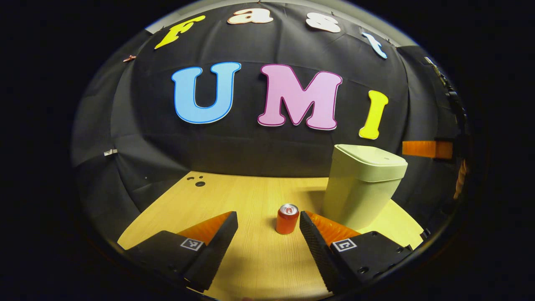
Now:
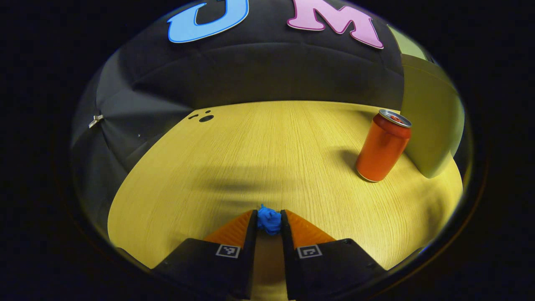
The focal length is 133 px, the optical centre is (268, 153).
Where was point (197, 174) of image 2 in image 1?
[200, 221]
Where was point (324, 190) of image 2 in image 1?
[255, 235]
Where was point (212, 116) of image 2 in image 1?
[204, 183]
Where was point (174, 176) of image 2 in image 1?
[186, 220]
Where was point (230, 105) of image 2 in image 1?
[218, 175]
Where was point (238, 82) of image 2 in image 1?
[224, 162]
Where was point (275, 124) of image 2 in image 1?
[242, 198]
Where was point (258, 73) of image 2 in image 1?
[237, 159]
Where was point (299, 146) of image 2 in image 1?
[250, 213]
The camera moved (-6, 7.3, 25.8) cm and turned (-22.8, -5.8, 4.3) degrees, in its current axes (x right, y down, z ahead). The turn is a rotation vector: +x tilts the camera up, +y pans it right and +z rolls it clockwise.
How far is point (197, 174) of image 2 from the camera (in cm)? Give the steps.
In image 1: (200, 221)
Lens distortion: too large to triangulate
Depth ≈ 19.6 cm
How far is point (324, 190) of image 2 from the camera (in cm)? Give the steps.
In image 1: (255, 235)
Lens distortion: too large to triangulate
Depth ≈ 16.1 cm
